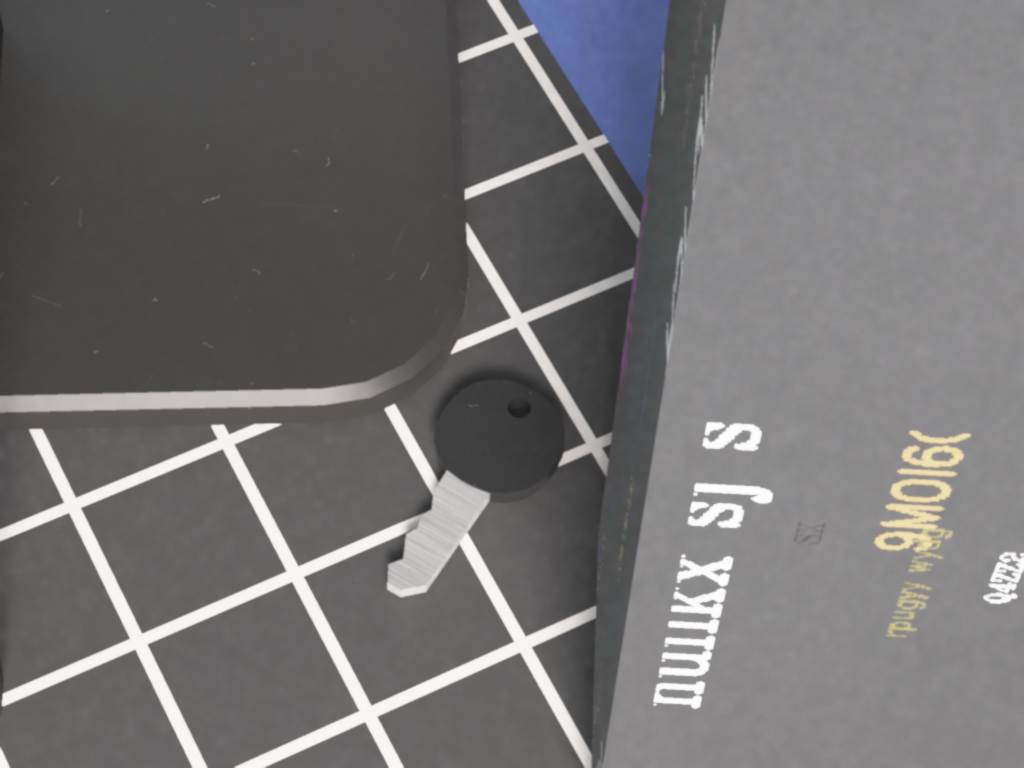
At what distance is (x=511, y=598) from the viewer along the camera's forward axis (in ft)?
1.516

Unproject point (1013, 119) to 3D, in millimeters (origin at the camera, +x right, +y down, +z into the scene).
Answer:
(49, -26, 270)

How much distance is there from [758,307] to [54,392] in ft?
0.644

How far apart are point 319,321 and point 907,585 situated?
0.496 feet

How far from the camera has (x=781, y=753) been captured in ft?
1.322

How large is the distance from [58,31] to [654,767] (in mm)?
186

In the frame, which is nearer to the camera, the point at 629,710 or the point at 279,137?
the point at 629,710

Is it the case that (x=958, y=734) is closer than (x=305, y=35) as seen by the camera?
Yes

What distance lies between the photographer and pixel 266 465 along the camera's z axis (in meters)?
0.473

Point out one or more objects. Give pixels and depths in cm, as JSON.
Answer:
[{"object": "key", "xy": [479, 471], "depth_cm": 47.0}]

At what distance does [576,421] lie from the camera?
0.480m

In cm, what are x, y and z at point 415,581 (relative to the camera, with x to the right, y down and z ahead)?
(-1.6, 3.3, 46.0)

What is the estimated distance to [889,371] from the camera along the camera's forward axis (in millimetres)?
311

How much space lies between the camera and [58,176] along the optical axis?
490 mm

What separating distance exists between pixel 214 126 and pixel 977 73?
253mm

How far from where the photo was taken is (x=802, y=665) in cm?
37.7

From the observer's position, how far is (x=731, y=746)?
402 millimetres

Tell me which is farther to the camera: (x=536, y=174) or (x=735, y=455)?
(x=536, y=174)
